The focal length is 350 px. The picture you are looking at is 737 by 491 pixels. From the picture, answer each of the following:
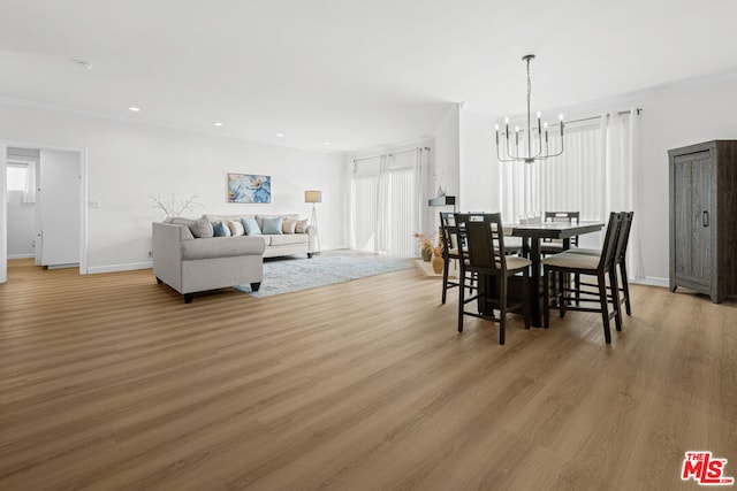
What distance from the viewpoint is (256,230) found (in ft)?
23.0

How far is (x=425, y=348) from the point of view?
94.9 inches

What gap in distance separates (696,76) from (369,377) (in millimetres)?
5135

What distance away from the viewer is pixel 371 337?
266 centimetres

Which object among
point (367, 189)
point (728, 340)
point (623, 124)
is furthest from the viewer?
point (367, 189)

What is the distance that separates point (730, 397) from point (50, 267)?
8.71 metres

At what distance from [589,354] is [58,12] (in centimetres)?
473

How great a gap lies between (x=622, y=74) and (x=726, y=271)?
7.85 ft

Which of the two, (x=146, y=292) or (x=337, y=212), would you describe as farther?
(x=337, y=212)

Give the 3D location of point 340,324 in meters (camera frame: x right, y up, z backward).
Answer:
(-0.24, -0.68, -2.97)

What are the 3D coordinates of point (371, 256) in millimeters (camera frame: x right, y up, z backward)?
(63, -250, -7582)

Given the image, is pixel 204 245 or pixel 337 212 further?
pixel 337 212

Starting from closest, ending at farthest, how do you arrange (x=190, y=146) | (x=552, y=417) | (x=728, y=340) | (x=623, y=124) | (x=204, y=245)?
(x=552, y=417), (x=728, y=340), (x=204, y=245), (x=623, y=124), (x=190, y=146)

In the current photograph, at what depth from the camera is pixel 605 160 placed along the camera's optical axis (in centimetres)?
479

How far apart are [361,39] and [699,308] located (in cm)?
411

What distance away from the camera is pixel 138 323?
3043mm

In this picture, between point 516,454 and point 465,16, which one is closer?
point 516,454

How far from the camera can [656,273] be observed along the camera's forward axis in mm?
4516

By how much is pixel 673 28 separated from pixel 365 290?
12.7 ft

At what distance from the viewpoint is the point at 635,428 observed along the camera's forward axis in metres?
1.49

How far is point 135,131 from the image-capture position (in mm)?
6008

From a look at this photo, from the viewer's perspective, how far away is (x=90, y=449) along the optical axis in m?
1.38

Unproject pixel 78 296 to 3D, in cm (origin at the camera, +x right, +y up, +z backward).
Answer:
(-338, -59, -407)
